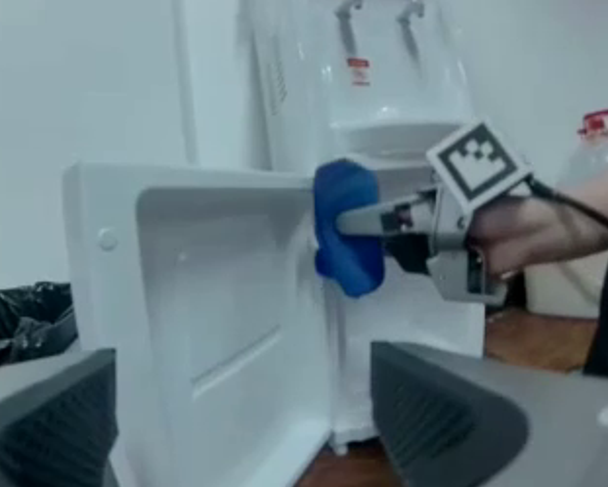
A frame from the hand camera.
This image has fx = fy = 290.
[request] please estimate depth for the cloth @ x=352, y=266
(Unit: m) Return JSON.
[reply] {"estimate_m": 0.335}
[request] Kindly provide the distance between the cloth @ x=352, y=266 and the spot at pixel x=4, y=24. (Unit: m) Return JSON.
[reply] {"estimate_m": 0.675}
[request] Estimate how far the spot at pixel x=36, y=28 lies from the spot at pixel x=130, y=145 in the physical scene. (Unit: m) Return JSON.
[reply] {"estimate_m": 0.291}
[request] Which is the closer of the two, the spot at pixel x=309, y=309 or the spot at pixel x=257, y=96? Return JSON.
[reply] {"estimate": "spot at pixel x=309, y=309"}
